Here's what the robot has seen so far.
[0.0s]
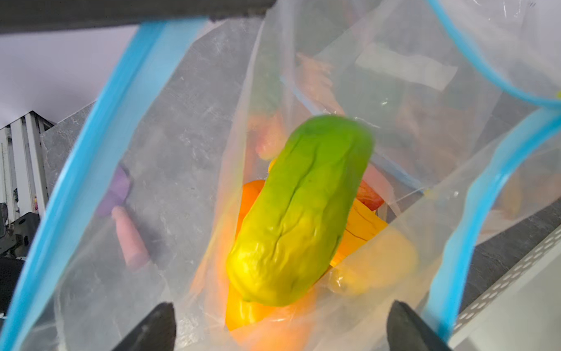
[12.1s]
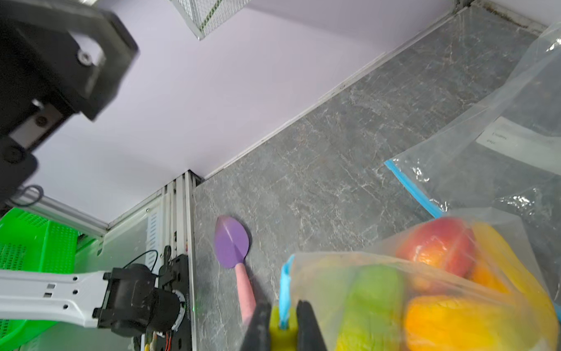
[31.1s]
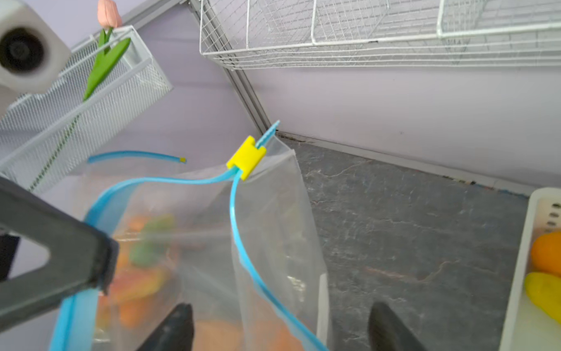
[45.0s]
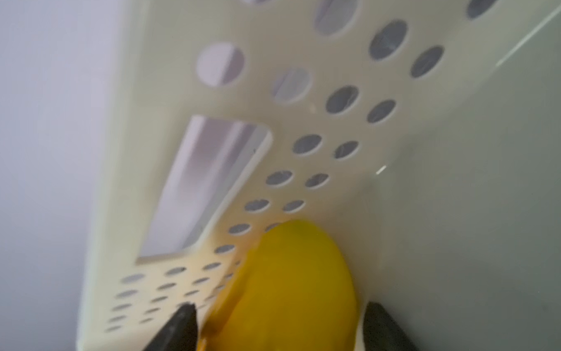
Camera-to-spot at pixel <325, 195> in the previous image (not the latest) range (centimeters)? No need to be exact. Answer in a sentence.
The spot at pixel <325, 195> in the previous image (not the latest) sits about 54 cm away.
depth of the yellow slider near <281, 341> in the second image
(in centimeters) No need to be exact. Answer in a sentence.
The yellow slider near <281, 341> in the second image sits about 8 cm away.
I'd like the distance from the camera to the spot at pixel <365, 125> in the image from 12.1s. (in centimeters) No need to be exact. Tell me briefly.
That's 51 cm.
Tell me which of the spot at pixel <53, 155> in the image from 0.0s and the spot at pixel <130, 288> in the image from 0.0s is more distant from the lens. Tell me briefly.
That's the spot at pixel <53, 155> in the image from 0.0s.
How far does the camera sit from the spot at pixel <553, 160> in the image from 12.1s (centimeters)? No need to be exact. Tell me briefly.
About 34 cm.
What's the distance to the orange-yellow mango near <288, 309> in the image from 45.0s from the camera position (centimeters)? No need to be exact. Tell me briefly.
Its depth is about 9 cm.
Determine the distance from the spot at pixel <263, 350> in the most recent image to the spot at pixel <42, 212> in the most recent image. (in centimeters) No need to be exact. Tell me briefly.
Around 18 cm.
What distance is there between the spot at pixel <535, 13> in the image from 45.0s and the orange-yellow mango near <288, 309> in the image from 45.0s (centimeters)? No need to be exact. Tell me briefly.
Looks like 9 cm.
